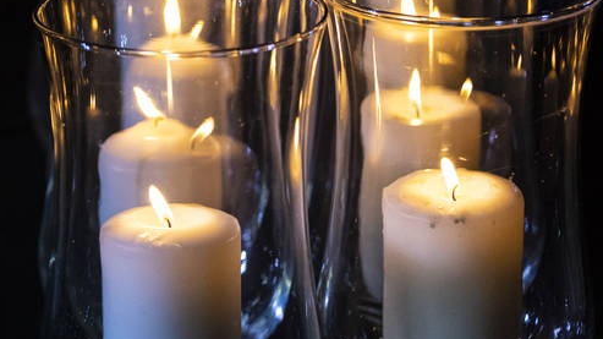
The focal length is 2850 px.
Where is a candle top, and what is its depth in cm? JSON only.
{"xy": [173, 233], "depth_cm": 111.6}
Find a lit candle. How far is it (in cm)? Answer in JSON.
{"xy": [453, 295], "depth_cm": 114.1}
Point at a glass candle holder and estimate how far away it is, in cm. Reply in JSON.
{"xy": [181, 233], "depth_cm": 111.6}
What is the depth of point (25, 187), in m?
1.441
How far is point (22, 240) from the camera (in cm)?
138.3
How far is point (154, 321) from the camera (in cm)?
111.5
